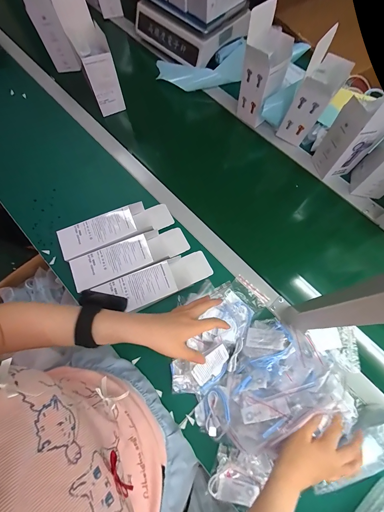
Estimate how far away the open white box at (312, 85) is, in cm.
57.7
